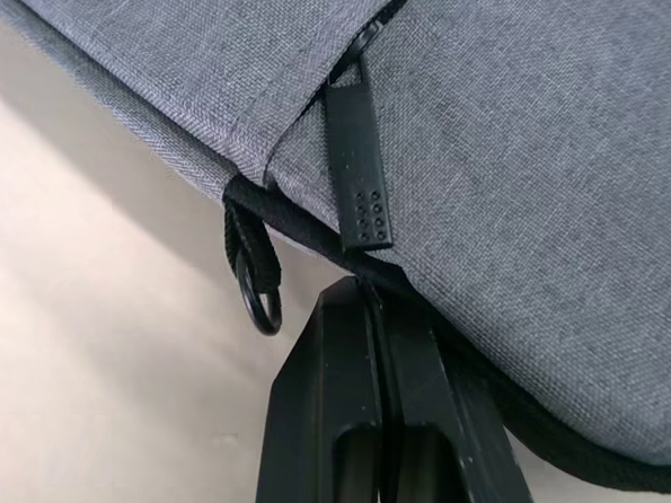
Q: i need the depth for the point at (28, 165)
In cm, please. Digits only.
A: 14.6
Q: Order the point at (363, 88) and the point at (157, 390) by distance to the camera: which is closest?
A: point at (363, 88)
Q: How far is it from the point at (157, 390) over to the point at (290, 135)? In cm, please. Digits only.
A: 7.9
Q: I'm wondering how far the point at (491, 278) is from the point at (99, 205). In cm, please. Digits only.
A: 12.0
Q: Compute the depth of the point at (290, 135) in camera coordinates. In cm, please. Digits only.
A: 7.7
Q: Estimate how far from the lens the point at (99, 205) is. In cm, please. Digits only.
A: 13.8
